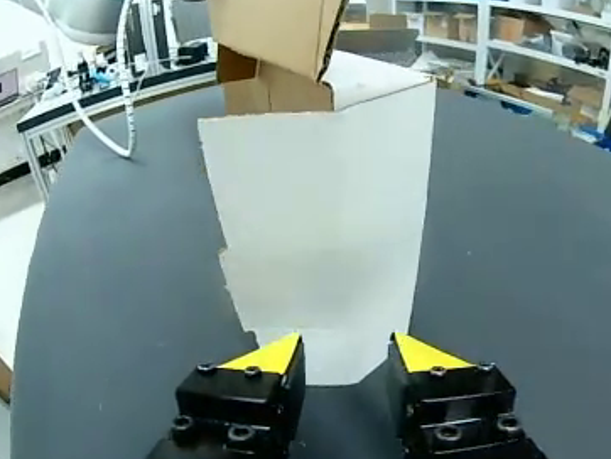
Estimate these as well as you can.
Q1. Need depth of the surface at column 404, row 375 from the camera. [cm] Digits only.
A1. 8.6

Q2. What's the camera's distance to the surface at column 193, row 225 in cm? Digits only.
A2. 29.3

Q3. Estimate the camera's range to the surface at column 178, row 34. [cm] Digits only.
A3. 255.2

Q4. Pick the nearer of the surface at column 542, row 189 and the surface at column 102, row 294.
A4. surface at column 102, row 294

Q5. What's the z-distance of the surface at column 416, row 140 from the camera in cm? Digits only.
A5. 11.1

